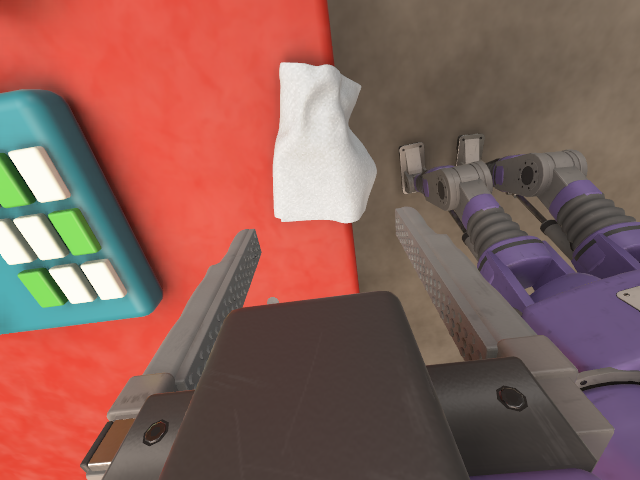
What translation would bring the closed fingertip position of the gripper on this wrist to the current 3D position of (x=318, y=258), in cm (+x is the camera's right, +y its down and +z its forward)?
(-0.5, 2.7, 17.4)

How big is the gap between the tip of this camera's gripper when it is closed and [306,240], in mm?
164

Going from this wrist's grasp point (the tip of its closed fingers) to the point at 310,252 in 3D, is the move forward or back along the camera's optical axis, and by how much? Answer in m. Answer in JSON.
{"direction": "forward", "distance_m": 0.170}

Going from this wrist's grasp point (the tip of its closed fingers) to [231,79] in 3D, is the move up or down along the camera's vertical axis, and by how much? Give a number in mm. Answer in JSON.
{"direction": "up", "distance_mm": 138}

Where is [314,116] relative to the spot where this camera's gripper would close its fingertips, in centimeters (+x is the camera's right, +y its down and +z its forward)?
(-0.8, -10.3, 8.3)

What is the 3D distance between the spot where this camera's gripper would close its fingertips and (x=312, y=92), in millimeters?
138

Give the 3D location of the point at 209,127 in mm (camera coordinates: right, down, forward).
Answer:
(-106, -108, 274)

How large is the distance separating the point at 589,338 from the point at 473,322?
29.7cm

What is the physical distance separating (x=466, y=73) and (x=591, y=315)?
88.1 centimetres

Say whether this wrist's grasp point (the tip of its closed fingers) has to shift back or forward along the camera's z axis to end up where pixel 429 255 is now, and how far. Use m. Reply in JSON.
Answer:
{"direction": "back", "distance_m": 0.054}

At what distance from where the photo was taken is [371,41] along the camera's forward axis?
34.05 inches

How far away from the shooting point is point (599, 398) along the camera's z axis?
0.783 feet

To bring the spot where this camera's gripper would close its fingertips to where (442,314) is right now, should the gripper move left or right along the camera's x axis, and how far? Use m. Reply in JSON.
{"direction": "right", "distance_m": 0.041}

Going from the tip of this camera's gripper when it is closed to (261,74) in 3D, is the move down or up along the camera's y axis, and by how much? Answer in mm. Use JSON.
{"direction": "up", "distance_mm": 142}

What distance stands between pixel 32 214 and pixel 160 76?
176 millimetres

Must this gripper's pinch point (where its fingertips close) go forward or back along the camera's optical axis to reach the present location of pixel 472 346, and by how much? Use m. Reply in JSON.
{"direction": "back", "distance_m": 0.086}

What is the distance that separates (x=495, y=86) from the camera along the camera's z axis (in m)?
0.922

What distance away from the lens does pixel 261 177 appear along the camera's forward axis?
0.297 metres

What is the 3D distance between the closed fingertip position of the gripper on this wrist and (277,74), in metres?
0.171

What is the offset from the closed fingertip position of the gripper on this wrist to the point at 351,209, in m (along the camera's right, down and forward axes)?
(0.029, -0.027, 0.130)
